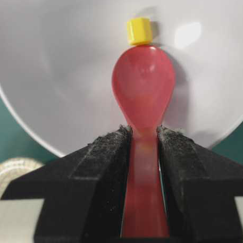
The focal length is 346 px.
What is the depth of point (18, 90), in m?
0.19
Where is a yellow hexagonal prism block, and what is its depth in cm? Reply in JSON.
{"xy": [140, 30], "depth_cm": 20.7}
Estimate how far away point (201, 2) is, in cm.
20.6
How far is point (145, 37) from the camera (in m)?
0.21
